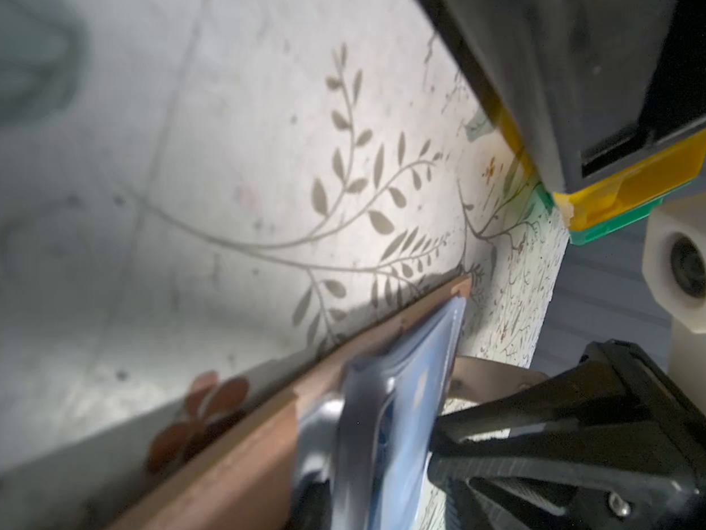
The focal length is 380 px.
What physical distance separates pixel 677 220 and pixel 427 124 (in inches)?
2.98

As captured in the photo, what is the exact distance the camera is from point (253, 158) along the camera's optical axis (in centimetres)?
5.5

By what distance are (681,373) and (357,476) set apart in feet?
0.420

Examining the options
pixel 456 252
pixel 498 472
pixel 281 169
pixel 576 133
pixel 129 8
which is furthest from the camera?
pixel 456 252

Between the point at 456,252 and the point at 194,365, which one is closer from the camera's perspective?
the point at 194,365

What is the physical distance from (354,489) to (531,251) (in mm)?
256

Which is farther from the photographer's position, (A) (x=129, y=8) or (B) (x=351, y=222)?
(B) (x=351, y=222)

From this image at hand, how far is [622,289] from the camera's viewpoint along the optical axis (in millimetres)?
580

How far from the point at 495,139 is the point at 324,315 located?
0.103 m

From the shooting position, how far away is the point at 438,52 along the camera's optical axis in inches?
3.54

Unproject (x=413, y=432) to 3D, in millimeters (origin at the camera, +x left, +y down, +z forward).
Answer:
(-19, 48, 114)

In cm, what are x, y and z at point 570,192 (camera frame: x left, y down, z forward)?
(-7.0, -2.2, 11.8)

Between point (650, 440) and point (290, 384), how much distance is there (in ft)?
0.372

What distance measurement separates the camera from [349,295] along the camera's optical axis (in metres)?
0.086

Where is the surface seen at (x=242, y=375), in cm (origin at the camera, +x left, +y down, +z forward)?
(1.8, 1.7, 6.4)

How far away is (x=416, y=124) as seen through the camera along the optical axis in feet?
0.296

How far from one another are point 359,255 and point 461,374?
11.0 centimetres

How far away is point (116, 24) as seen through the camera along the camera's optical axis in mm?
39

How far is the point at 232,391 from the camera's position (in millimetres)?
63

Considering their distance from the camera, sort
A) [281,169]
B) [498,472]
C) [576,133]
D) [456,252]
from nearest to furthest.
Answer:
[281,169] < [576,133] < [498,472] < [456,252]

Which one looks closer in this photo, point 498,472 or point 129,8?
point 129,8

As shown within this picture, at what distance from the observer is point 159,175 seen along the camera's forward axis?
45 mm

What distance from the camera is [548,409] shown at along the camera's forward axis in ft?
0.428
